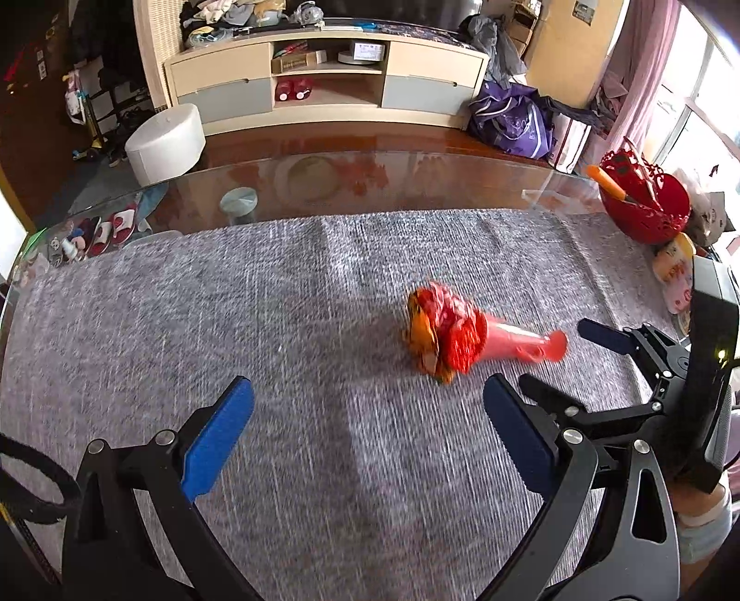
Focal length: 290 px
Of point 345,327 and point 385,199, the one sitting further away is point 385,199.
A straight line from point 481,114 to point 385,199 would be 124.0 cm long.
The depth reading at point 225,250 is 23.5 cm.
